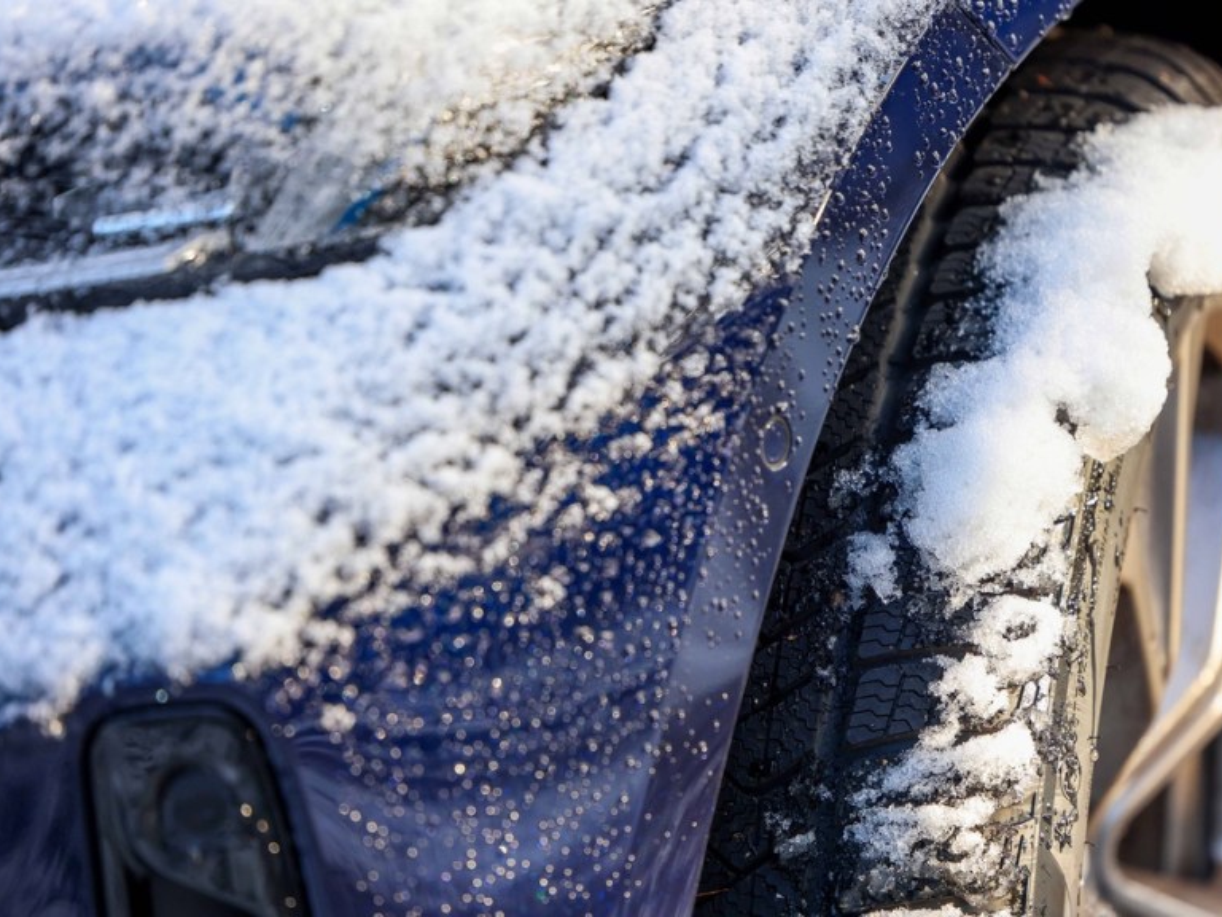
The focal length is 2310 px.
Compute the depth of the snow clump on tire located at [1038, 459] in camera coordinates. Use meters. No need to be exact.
0.96

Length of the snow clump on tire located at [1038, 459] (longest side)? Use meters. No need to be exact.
0.34

